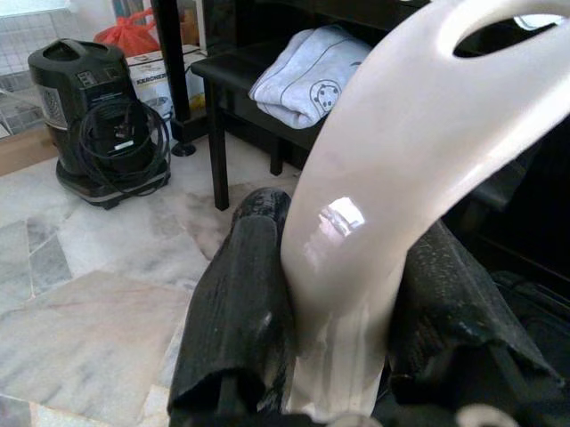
What's the z-distance of pixel (x=386, y=178) from the camera? No need to be exact. Tell me briefly.
Answer: 83 mm, roughly.
which is nearer, pixel (x=63, y=167) or pixel (x=76, y=100)
Tell me briefly.
Answer: Going with pixel (x=76, y=100).
Between pixel (x=76, y=100) and pixel (x=4, y=138), how far is it? No need to be exact. Tell me briefly.
Answer: ~475 mm
